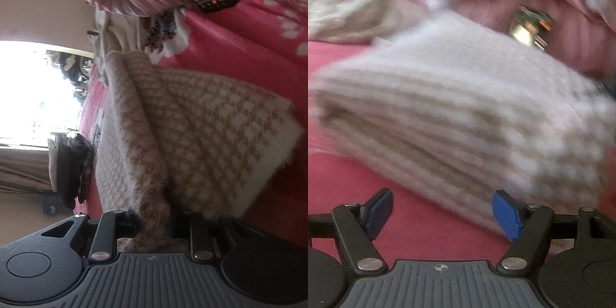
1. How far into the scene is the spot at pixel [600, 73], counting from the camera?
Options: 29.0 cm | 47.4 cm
47.4 cm
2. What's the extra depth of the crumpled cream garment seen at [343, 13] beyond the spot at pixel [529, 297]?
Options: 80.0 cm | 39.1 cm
39.1 cm
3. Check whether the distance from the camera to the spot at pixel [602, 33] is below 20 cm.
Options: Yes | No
No
